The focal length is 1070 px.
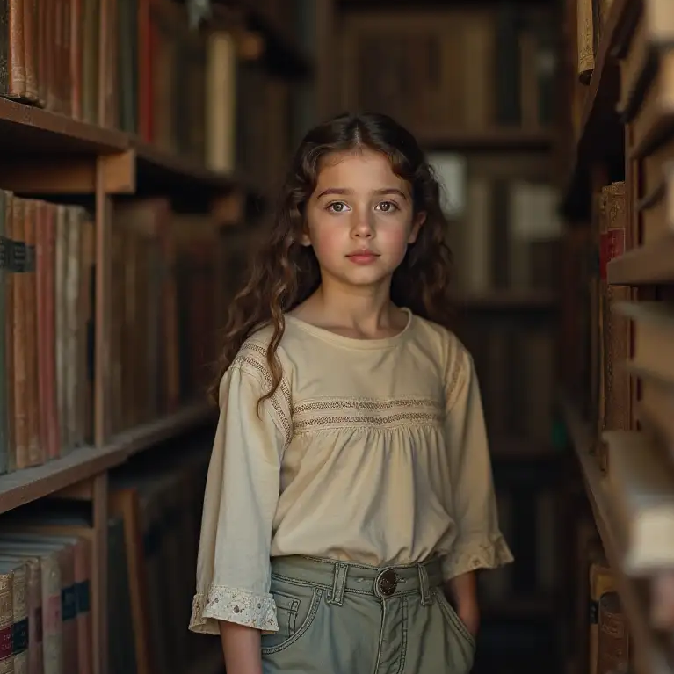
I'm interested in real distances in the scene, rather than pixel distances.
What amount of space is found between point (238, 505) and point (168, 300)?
78cm

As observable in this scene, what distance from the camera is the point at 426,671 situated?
4.87 feet

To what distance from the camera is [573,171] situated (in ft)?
6.17

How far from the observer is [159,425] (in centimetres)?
199

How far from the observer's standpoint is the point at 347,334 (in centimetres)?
159

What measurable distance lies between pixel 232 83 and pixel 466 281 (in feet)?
2.79

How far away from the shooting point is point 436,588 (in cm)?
154

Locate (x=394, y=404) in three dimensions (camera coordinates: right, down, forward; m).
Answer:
(0.08, 0.10, 1.54)

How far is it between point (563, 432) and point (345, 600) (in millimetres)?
1103

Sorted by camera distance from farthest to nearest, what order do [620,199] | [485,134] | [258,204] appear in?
[485,134] > [258,204] > [620,199]

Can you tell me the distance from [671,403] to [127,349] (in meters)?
1.30

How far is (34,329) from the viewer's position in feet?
5.05

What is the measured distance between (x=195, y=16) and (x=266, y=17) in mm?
598

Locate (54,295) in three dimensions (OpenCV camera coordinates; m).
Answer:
(-0.42, -0.06, 1.59)

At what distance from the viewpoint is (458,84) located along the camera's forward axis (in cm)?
294

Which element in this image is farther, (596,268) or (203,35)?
(203,35)

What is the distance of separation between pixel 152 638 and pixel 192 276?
75 cm

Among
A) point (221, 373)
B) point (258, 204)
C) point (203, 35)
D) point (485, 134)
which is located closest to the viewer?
point (221, 373)

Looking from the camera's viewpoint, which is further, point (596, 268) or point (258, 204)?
point (258, 204)

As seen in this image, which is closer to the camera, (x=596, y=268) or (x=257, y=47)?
(x=596, y=268)

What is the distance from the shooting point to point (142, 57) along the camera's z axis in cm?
202

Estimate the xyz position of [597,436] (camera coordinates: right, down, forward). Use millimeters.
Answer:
(368, 140, 1495)

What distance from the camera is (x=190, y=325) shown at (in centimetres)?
227
